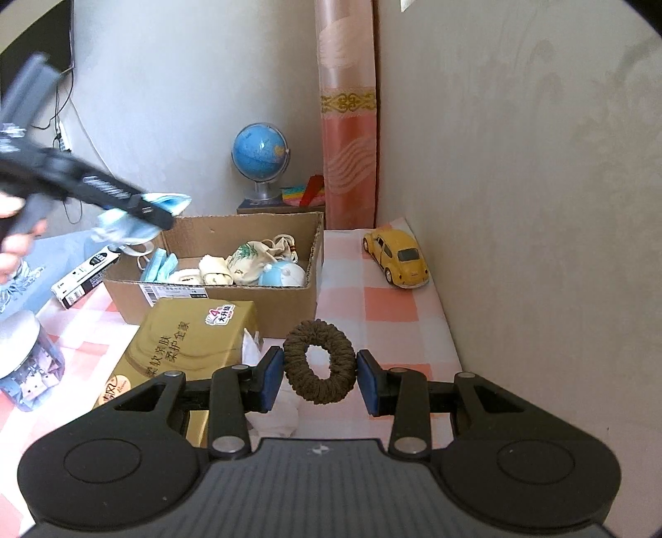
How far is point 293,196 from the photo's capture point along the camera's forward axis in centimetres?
107.1

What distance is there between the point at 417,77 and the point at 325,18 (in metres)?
0.42

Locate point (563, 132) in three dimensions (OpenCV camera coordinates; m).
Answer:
(0.121, -0.076, 0.105)

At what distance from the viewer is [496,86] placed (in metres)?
0.16

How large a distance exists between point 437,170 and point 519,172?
174 mm

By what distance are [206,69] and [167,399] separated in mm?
1285

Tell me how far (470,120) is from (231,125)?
43.30 inches

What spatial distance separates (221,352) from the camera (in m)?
0.20

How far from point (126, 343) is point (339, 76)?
2.329 ft

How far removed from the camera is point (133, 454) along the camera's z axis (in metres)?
0.05

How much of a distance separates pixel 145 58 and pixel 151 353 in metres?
1.34

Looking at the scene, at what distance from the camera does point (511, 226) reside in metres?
0.17

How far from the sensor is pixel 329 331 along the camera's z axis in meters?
0.14

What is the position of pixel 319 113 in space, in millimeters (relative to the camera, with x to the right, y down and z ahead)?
(-15, -648, 1048)

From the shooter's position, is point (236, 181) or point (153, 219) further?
point (236, 181)

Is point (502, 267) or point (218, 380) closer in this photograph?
point (218, 380)

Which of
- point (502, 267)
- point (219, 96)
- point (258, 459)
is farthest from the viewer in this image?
point (219, 96)

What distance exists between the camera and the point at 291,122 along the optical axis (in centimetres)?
107.0

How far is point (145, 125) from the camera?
1.04 metres

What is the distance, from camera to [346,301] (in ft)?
1.07

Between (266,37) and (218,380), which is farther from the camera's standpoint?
(266,37)

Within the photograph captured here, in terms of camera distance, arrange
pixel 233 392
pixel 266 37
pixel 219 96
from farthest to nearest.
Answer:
pixel 219 96 > pixel 266 37 > pixel 233 392

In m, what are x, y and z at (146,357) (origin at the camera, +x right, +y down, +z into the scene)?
(-0.127, 0.053, 0.191)
